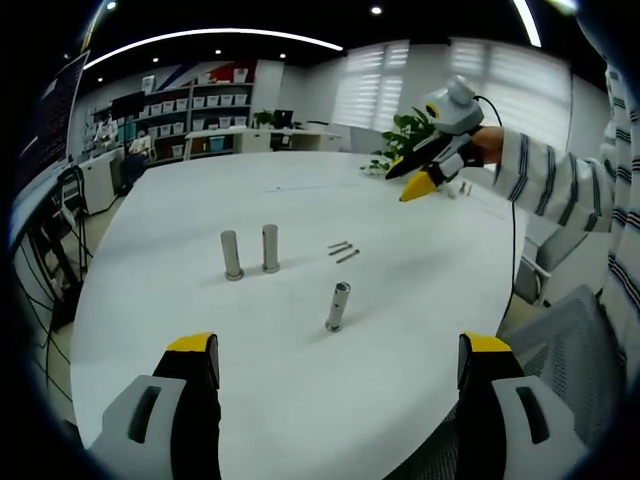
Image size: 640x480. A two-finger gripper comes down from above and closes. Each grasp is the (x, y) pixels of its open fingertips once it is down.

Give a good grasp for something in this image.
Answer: [[216, 256], [246, 253]]

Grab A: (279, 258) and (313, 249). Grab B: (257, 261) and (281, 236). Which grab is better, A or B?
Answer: B

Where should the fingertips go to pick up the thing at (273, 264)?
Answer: [[255, 248], [285, 248]]

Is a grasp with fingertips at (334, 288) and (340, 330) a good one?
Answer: Yes

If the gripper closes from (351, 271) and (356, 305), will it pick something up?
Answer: No

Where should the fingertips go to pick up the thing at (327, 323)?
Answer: [[307, 309], [365, 304]]

